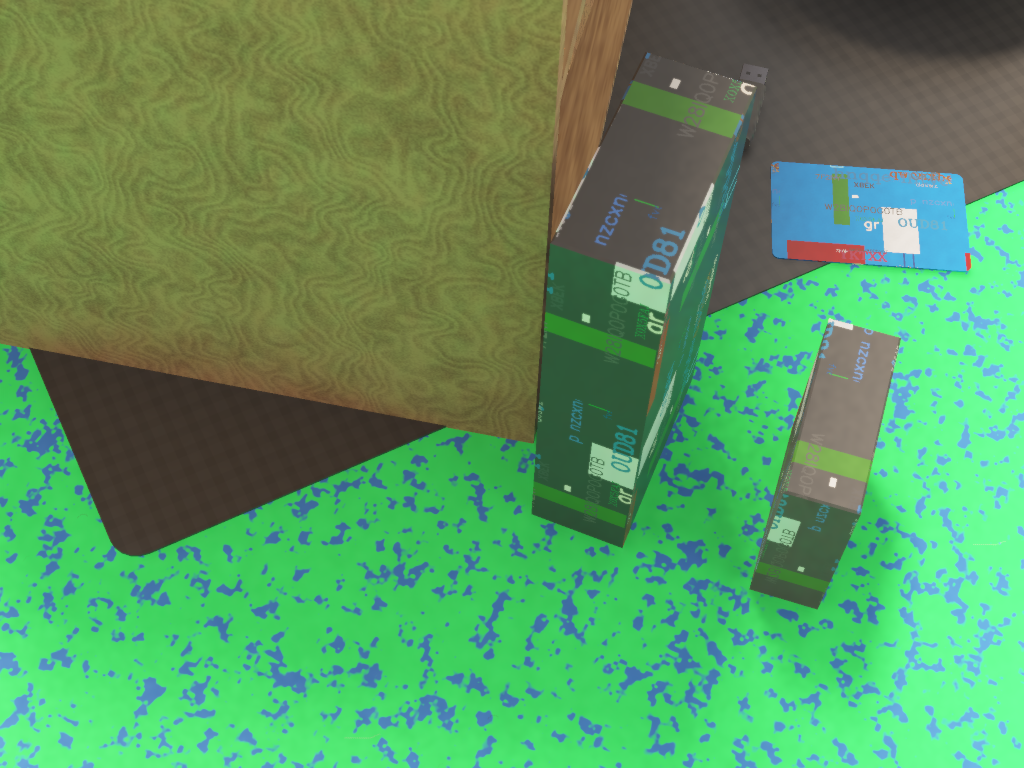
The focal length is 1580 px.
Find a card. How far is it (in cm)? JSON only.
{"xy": [869, 217], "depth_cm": 69.6}
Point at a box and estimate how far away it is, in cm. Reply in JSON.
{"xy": [826, 464], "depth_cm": 54.1}
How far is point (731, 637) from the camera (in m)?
0.59
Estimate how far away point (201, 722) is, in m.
0.57
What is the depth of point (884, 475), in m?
0.63
